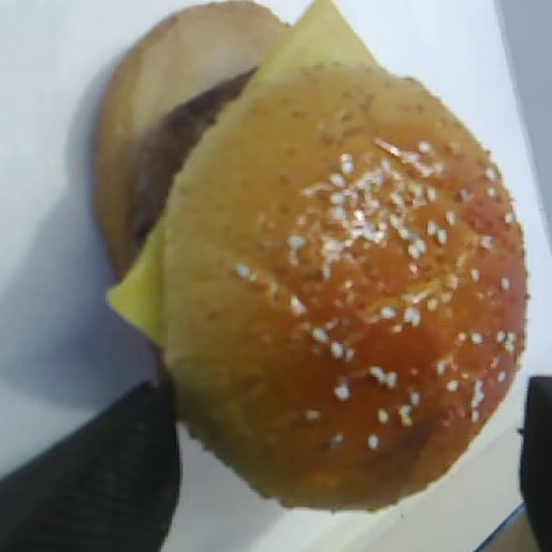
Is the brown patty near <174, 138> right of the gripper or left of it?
Left.
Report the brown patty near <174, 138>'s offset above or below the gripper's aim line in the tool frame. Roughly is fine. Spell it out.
Five centimetres up.
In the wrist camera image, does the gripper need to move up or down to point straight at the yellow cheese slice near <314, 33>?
Up.
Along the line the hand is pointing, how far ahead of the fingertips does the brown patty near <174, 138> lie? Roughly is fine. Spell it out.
Three centimetres.
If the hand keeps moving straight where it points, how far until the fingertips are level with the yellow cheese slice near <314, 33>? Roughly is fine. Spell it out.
Six centimetres.
